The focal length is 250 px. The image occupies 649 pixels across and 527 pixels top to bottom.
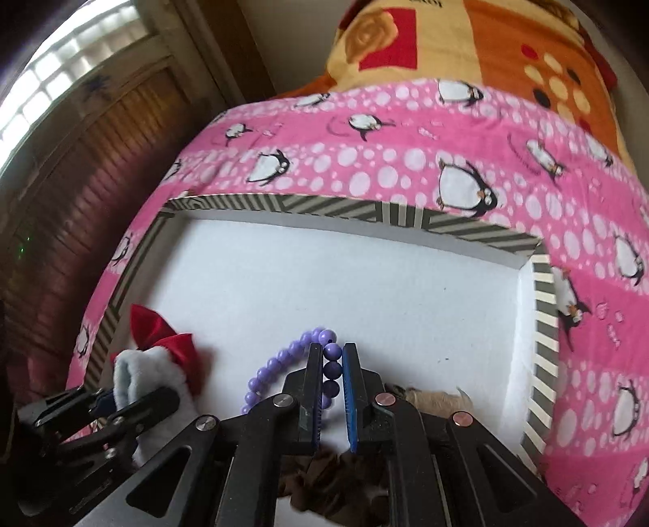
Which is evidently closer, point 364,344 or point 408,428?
point 408,428

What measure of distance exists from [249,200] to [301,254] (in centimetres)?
6.1

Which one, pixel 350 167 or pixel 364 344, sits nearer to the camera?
pixel 364 344

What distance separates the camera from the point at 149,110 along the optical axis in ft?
1.010

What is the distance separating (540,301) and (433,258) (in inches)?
3.03

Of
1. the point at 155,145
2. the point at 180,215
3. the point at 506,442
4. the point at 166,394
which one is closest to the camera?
the point at 506,442

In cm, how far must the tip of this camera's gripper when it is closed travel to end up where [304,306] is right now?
4.3

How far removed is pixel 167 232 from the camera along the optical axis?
8.76 inches

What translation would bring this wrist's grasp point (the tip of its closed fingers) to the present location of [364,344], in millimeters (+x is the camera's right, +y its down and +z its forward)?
(21, -3, 13)

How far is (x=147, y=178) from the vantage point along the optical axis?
1.258 ft

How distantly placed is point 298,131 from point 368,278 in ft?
0.673

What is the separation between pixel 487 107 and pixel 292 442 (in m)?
0.310

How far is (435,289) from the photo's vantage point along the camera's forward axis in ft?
0.480

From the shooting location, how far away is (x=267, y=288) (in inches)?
6.90

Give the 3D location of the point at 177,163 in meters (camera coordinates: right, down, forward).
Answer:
(-0.226, -0.189, 0.297)

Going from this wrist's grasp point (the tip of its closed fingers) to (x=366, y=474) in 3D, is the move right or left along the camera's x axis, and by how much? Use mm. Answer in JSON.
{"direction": "right", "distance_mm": 18}

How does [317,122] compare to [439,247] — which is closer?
[439,247]

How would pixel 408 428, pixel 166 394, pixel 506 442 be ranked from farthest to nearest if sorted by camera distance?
pixel 166 394 → pixel 506 442 → pixel 408 428

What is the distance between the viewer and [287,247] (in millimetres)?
187

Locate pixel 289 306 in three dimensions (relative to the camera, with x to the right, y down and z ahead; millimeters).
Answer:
(-24, 12, 165)

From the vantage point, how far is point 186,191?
25.5cm

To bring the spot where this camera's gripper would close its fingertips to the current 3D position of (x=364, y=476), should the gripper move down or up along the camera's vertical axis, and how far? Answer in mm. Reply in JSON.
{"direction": "down", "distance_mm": 54}

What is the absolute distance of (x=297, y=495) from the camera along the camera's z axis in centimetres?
9.0

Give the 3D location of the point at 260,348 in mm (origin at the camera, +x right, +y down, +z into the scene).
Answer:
(-43, 40, 156)

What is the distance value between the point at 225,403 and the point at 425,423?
0.128 meters

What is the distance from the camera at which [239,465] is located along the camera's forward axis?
4.9cm

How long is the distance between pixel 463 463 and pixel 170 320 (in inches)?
8.68
